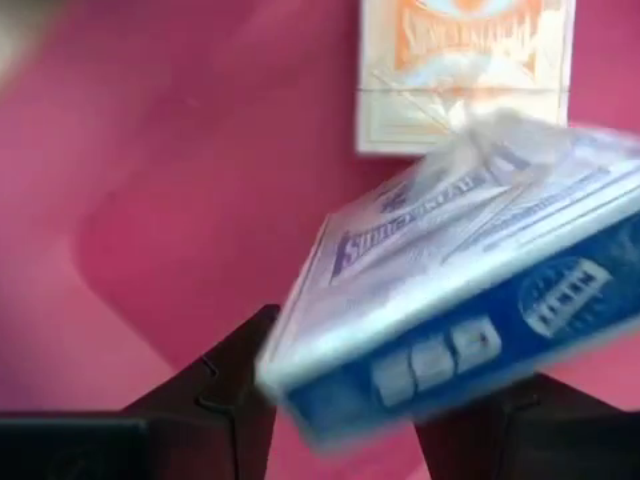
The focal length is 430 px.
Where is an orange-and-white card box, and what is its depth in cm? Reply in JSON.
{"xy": [466, 59], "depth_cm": 13.5}
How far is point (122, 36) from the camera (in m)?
0.163
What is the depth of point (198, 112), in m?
0.165
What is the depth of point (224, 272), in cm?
17.1
